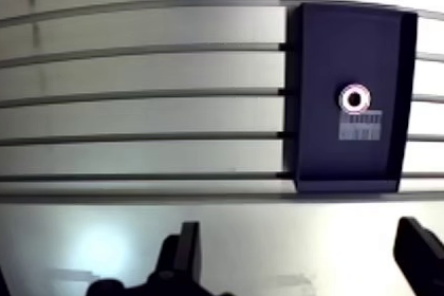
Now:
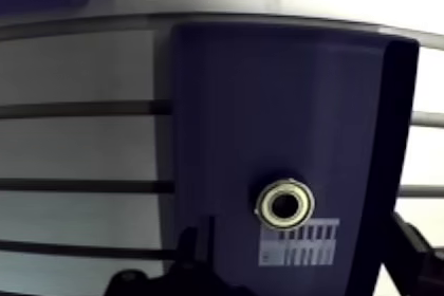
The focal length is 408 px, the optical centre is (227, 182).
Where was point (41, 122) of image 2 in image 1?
[217, 53]
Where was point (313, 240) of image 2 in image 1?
[368, 124]
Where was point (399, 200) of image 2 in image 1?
[413, 103]
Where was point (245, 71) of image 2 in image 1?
[332, 28]
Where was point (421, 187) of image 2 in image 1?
[426, 96]
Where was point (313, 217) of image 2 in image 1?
[369, 107]
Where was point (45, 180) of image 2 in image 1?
[214, 89]
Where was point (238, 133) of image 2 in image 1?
[329, 61]
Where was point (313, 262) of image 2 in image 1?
[369, 138]
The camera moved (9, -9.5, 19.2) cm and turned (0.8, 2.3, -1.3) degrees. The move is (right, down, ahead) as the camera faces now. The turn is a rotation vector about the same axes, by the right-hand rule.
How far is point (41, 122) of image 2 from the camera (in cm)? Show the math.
Same point in image 1: (217, 53)
Lens distortion: too large to triangulate
Estimated depth ≈ 22.9 cm
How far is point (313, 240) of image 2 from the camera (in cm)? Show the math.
Same point in image 1: (368, 124)
Lens distortion: too large to triangulate
Estimated depth ≈ 25.7 cm
